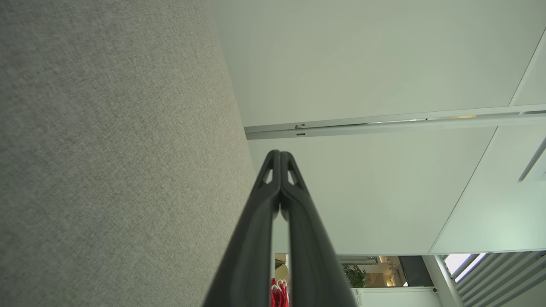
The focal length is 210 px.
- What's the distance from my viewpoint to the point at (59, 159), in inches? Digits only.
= 4.3
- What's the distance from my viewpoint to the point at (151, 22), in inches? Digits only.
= 7.0
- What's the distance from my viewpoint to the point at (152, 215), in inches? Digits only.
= 6.9
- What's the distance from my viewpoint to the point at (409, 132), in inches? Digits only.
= 26.9
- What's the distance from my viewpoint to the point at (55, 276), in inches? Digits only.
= 4.2
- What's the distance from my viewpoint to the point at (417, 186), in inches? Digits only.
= 33.0
